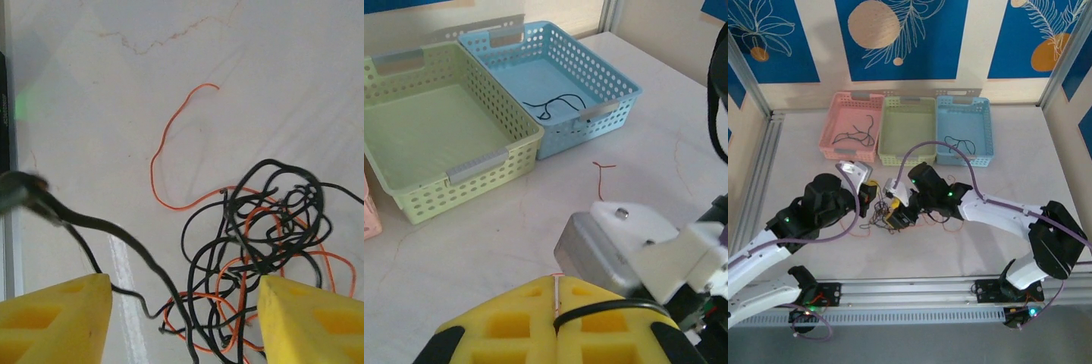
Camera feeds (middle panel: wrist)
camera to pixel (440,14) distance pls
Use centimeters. 55.1 centimeters.
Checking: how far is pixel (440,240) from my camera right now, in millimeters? 378 millimeters.
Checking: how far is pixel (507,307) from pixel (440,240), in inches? 13.1 inches.
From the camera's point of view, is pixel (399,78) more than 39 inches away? No.
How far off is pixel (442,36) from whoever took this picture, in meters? 0.579 meters.
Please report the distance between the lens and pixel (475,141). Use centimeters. 48.8 centimeters.
